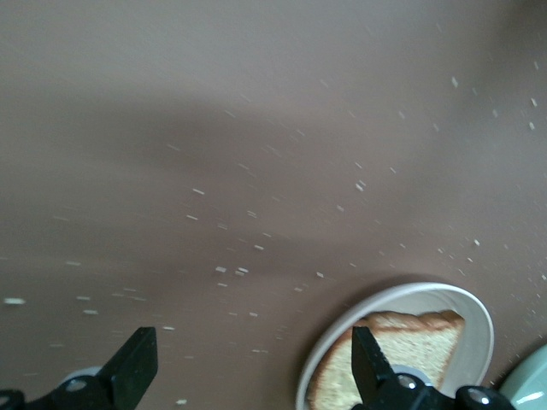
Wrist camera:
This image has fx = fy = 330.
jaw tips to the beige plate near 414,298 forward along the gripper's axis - 12.7 centimeters
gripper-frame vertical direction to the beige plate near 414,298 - Down
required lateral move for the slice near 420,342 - Right
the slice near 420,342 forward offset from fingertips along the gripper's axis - 12.3 centimeters
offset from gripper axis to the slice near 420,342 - Right: 13.9 centimeters, down: 6.8 centimeters
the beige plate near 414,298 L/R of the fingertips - Right
